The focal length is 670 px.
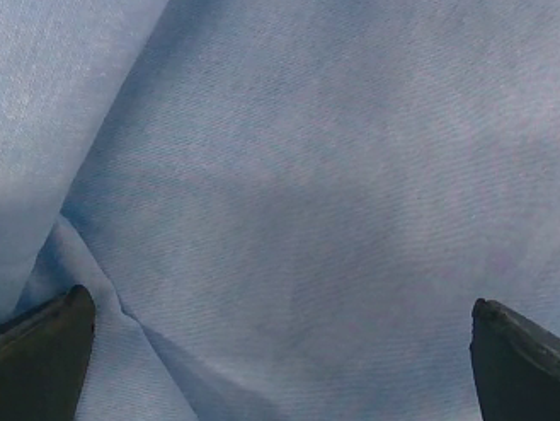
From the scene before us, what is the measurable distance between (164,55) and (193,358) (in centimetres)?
7.0

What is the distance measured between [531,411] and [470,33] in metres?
0.080

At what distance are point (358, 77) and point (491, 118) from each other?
33 mm

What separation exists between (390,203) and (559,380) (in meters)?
0.066

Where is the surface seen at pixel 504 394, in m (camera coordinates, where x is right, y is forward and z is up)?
(0.042, 0.122, -0.034)

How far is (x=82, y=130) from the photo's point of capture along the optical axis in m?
0.121

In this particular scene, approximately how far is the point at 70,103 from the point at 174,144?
29 millimetres

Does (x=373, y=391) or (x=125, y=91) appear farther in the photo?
(x=373, y=391)

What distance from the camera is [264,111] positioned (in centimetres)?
14.2

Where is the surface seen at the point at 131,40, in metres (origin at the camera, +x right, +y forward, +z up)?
(-0.026, 0.118, 0.030)

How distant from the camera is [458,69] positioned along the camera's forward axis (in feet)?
0.476

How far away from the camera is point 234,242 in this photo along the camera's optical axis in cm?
15.2

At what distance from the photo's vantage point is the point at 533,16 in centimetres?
14.2

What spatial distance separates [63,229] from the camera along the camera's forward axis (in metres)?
0.135

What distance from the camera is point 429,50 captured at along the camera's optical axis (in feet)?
0.469

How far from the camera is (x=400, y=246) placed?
0.517 ft

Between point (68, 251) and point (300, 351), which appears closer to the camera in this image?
point (68, 251)

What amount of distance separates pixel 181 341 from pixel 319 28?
0.077 m

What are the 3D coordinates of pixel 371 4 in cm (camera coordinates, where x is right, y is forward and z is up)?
(1.9, 13.8, 4.3)

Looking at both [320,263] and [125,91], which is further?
[320,263]

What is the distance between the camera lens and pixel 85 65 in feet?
0.381
